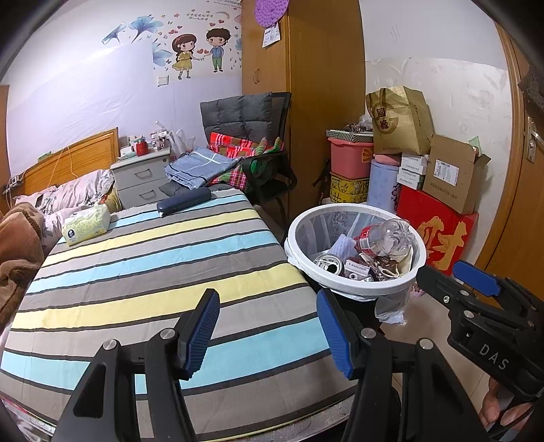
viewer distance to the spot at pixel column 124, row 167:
97 centimetres
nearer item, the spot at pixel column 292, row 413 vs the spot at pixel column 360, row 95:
The spot at pixel column 292, row 413
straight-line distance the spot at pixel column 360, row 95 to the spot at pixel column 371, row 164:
50 centimetres
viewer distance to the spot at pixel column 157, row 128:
128 centimetres
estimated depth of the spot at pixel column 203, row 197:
51 centimetres
